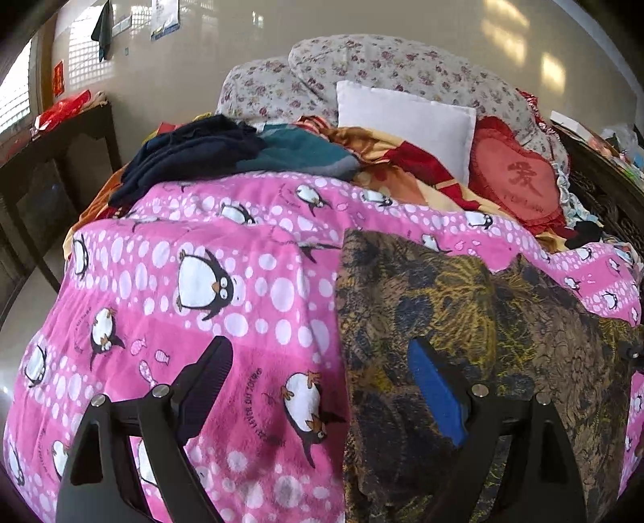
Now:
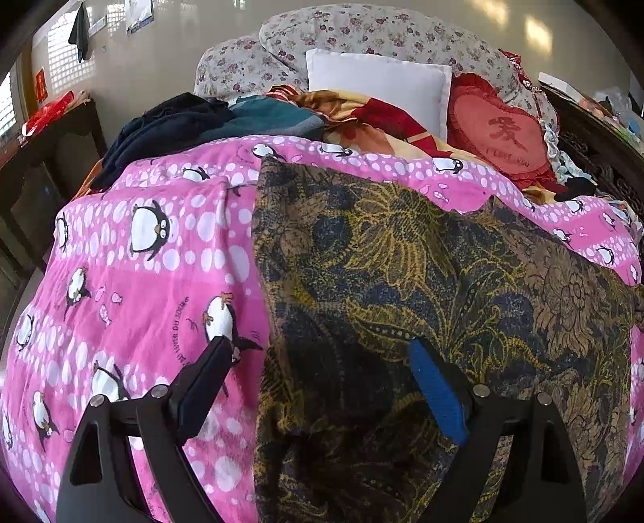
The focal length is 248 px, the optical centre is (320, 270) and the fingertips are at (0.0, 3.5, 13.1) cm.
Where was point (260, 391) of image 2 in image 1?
[345, 462]
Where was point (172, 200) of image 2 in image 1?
[232, 254]
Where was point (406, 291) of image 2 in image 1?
[487, 370]
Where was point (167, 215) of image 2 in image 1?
[228, 273]
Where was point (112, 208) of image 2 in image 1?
[149, 248]
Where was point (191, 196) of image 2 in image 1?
[257, 254]
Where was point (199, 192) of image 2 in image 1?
[264, 249]
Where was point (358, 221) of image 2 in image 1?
[440, 296]
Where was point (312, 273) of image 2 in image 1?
[395, 357]
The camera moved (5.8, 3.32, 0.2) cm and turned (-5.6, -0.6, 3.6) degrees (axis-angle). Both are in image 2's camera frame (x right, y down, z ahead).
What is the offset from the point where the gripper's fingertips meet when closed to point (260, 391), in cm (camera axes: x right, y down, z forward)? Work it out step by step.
Match in image 1: (345, 462)
Lens distortion: too large to triangulate
Depth by eye: about 12.6 cm
Right of the camera: about -3.4 cm
Down from the camera: about 6.9 cm
From the fingertips = (right, down, depth) - fingertips = (-3.4, 6.9, 12.6) - (0.0, 3.5, 13.1) = (-3.4, 3.4, -0.5) cm
If I closed now, would that point be between the fingertips? no
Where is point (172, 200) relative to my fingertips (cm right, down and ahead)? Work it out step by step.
Match in image 1: (232, 254)
Lens distortion: too large to triangulate
Depth by eye: about 17.4 cm
Right of the camera: about -12.4 cm
Down from the camera: about -5.9 cm
From the fingertips = (right, down, depth) - fingertips = (-12.4, -5.9, 17.4) - (0.0, 3.5, 13.1) = (-12.4, -9.4, 4.3) cm
If I closed now, would that point be between the fingertips? no
